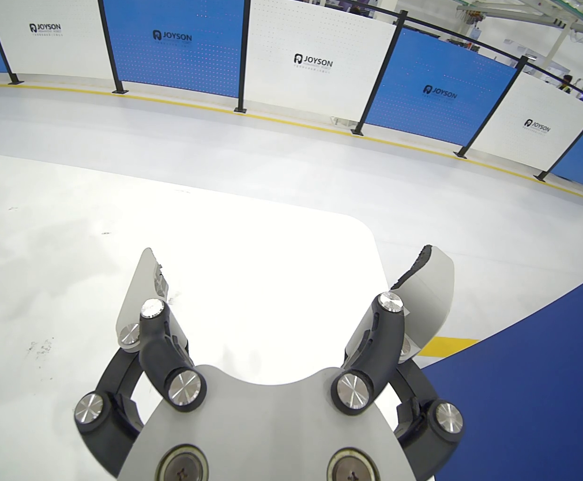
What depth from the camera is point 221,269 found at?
316mm

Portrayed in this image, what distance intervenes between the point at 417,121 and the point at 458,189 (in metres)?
0.933

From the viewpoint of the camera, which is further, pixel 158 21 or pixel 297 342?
pixel 158 21

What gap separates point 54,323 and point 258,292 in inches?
9.18

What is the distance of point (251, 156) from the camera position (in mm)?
1883

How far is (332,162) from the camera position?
6.870ft

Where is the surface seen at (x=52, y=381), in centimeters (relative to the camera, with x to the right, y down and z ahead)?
(-23.5, 14.0, 19.6)

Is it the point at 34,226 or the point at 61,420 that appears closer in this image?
the point at 61,420

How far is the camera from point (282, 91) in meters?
2.281

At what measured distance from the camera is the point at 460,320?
1.275 m

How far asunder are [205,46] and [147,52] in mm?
596

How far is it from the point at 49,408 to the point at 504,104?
13.117 ft

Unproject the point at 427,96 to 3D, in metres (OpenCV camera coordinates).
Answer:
(1.483, -1.573, 2.356)

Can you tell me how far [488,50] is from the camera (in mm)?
2126

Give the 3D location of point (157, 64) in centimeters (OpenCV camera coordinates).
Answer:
(-135.9, -178.0, 207.2)

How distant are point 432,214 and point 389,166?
69.9 centimetres

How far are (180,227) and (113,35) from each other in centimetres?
290.8

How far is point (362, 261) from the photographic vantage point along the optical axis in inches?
14.69

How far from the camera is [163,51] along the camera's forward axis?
6.514ft

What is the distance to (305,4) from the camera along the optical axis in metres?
1.786

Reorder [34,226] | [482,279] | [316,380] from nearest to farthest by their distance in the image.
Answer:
1. [316,380]
2. [34,226]
3. [482,279]

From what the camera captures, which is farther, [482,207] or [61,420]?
[482,207]

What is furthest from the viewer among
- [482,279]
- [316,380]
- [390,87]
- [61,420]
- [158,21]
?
[390,87]
